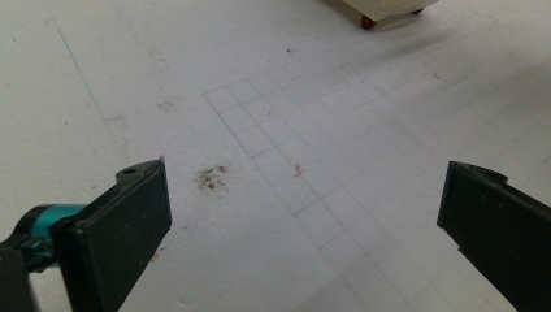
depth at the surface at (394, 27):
0.35 m.
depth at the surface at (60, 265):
0.06 m.
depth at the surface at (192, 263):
0.15 m.
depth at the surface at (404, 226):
0.17 m.
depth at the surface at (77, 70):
0.23 m.
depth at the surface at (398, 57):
0.31 m.
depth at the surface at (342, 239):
0.16 m.
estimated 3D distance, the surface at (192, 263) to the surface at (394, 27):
0.36 m.
